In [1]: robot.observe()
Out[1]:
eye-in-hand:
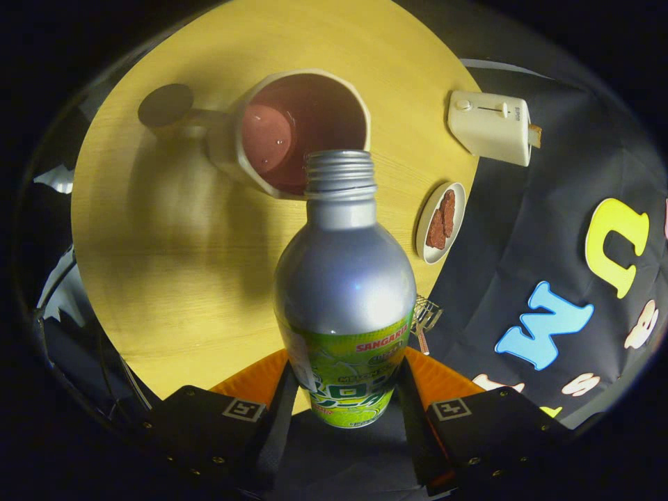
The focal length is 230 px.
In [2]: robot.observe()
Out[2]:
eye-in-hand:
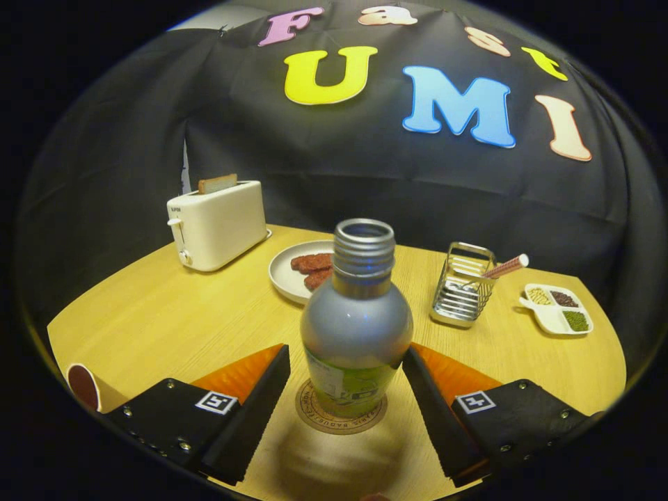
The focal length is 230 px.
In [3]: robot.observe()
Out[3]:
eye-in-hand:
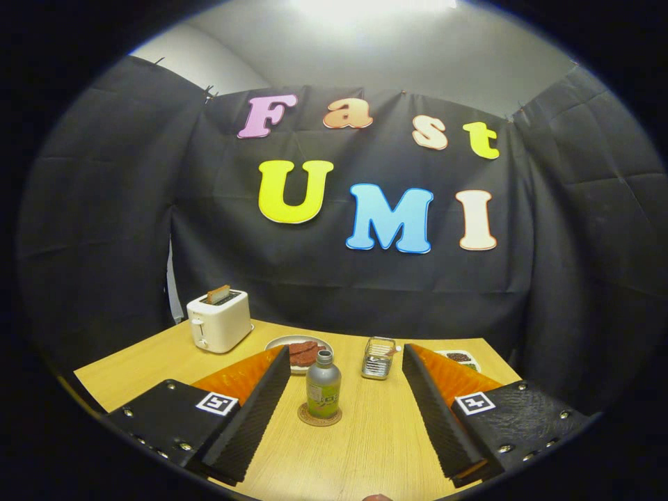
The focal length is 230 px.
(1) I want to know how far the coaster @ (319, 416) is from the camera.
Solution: ~32.1 centimetres
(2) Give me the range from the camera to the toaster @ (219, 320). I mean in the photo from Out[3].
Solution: ~56.5 centimetres
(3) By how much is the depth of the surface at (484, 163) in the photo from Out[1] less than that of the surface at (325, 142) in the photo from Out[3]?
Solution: 28.3 centimetres
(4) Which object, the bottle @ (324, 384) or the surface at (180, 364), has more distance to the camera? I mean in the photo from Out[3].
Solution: the surface at (180, 364)
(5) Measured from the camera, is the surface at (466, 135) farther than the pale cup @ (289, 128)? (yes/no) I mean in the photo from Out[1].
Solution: yes
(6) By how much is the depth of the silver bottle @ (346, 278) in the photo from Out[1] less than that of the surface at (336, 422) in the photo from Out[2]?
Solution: 6.6 centimetres
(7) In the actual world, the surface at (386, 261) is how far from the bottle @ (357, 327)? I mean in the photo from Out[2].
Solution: ~3.4 centimetres
